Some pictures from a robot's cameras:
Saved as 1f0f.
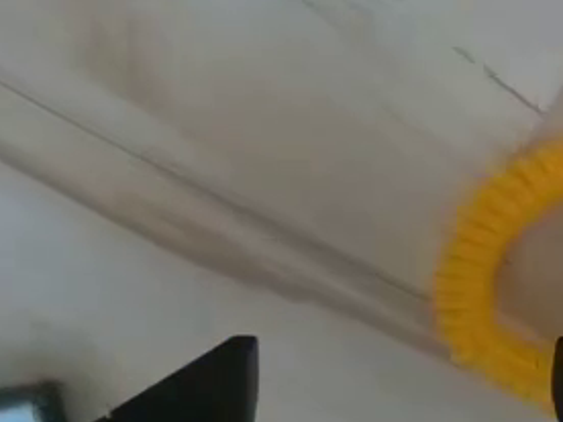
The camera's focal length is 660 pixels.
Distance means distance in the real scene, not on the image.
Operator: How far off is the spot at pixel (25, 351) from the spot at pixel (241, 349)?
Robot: 52 millimeters
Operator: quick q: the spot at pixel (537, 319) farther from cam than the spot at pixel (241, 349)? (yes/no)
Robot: yes
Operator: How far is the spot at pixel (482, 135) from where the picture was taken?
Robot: 117 millimeters
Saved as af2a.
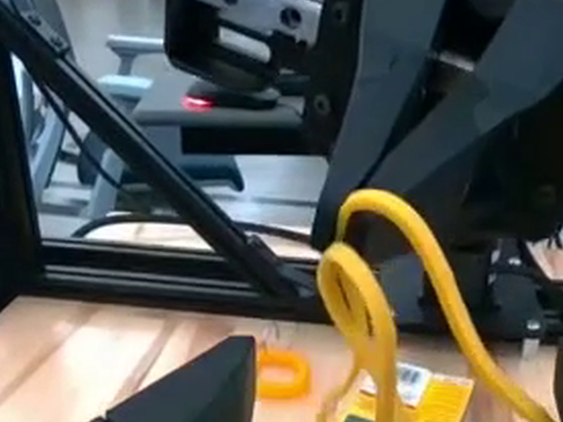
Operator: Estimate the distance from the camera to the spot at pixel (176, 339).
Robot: 502 millimeters
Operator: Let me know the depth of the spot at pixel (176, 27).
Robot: 207 millimeters
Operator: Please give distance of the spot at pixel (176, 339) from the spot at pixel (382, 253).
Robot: 399 millimeters
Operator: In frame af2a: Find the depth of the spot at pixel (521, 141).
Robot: 152 millimeters
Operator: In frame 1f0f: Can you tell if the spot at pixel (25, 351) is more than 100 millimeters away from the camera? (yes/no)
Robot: yes
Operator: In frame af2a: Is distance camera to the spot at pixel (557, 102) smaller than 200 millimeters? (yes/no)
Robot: yes
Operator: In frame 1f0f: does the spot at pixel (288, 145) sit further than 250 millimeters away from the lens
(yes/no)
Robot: no
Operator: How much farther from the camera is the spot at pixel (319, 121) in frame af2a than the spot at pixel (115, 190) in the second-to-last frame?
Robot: 58 millimeters
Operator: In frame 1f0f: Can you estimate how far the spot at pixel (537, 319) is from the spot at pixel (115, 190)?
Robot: 82 millimeters
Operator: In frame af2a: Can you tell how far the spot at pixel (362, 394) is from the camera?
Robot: 419 millimeters
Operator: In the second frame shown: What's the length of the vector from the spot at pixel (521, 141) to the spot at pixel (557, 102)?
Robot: 12 millimeters
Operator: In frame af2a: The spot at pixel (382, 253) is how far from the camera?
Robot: 125 millimeters
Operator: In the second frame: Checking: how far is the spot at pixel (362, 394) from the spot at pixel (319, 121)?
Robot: 281 millimeters
